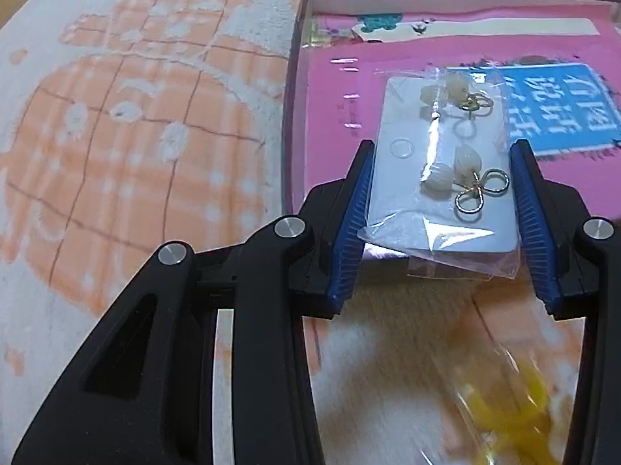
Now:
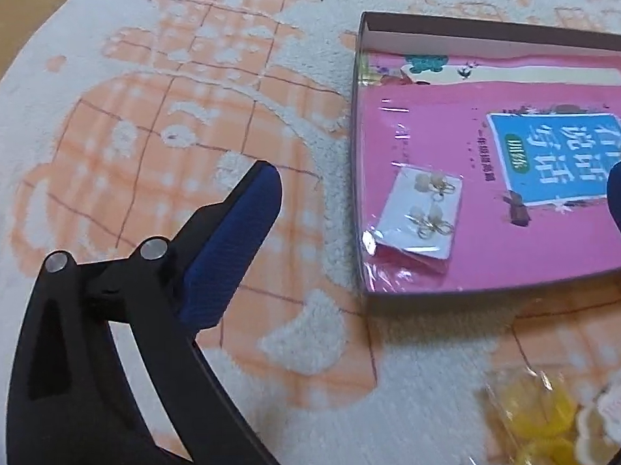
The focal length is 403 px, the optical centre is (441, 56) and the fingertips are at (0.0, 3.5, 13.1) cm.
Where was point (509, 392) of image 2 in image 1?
[465, 375]
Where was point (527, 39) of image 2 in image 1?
out of view
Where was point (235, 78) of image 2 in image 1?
[183, 51]
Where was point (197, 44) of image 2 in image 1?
[149, 23]
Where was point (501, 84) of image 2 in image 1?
[459, 38]
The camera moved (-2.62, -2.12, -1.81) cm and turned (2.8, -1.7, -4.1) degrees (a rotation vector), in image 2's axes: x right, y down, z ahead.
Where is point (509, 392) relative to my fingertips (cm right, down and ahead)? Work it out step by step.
In image 1: (465, 375)
Lens distortion: too large to triangulate
Depth by eye ≈ 14.2 cm
Right of the camera ≈ 3.3 cm
Down from the camera ≈ 16.3 cm
Offset = (right, down, depth) − fingertips = (3.3, 16.3, 14.2) − (0.0, 3.5, 13.1) = (3.3, 12.8, 1.1) cm
Would the fingertips close on that exact spot? no
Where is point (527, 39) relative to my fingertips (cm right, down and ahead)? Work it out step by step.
In image 1: out of view, so can't triangulate
Depth by eye ≈ 35.9 cm
Right of the camera = (x − centre x) × depth / focal length = (527 − 441) × 35.9 / 403 = 7.7 cm
Down from the camera = (y − centre y) × depth / focal length = (39 − 56) × 35.9 / 403 = -1.5 cm
Offset = (right, down, depth) − fingertips = (7.7, -1.5, 35.9) − (0.0, 3.5, 13.1) = (7.7, -5.0, 22.8) cm
Would the fingertips close on that exact spot? no
